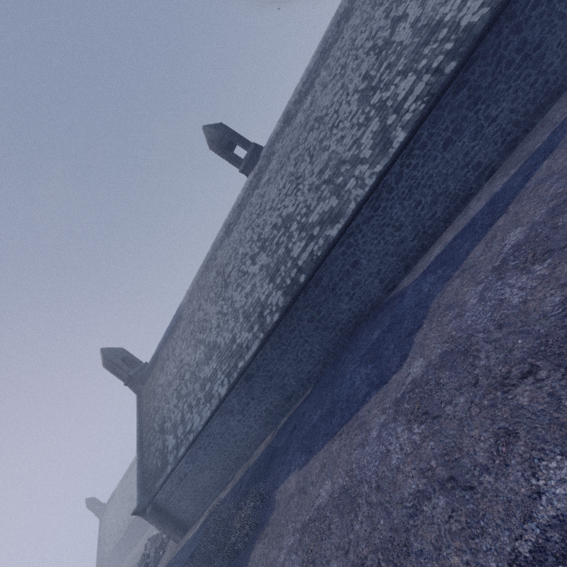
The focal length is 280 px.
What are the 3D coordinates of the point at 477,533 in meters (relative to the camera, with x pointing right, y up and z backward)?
(2.05, -2.65, -3.00)

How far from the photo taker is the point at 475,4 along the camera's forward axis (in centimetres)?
820

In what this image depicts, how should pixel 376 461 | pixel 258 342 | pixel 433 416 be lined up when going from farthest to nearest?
pixel 258 342 → pixel 376 461 → pixel 433 416

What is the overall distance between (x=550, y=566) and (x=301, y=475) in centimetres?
627

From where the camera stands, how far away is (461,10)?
852cm

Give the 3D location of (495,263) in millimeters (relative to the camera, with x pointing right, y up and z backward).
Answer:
(4309, 405, -5758)

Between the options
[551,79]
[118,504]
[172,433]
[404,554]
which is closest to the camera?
[404,554]

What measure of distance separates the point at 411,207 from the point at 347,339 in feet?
17.8

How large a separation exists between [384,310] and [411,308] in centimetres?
192

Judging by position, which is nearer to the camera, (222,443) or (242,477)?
(242,477)

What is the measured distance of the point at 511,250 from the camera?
5559 millimetres

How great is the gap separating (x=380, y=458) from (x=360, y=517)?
98 centimetres

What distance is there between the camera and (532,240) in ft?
17.0

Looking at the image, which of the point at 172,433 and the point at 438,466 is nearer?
the point at 438,466

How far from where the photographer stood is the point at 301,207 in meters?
12.3

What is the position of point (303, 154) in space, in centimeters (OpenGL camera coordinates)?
(94, 611, -1343)

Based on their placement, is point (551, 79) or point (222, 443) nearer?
point (551, 79)

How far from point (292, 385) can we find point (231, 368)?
3038 mm

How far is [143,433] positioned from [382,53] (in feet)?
83.4

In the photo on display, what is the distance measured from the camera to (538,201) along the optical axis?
578 cm

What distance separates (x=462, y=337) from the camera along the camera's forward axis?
5.24 m

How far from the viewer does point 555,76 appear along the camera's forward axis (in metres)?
7.89

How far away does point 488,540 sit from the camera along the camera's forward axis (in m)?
2.87
